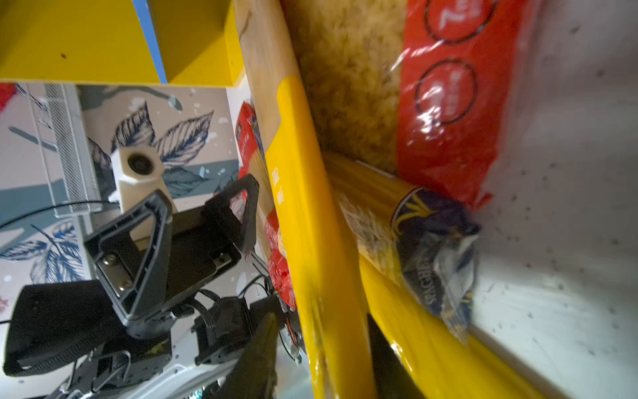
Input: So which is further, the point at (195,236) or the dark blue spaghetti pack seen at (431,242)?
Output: That's the point at (195,236).
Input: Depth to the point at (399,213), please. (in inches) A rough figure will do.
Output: 4 in from the camera.
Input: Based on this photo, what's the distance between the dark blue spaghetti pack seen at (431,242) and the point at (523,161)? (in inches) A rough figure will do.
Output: 2 in or so.
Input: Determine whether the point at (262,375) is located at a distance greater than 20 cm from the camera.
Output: nope
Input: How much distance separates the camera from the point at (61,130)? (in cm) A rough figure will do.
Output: Roughly 49 cm from the viewpoint.
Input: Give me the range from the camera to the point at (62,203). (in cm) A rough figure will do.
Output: 52 cm from the camera.
